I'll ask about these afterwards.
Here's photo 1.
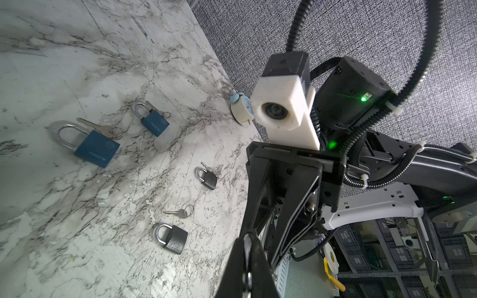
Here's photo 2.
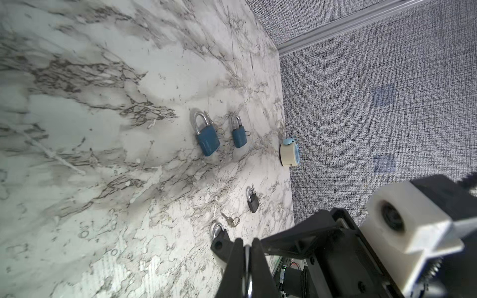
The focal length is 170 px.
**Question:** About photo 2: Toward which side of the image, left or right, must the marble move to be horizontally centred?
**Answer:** right

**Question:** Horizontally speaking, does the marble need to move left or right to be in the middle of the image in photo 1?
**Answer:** right

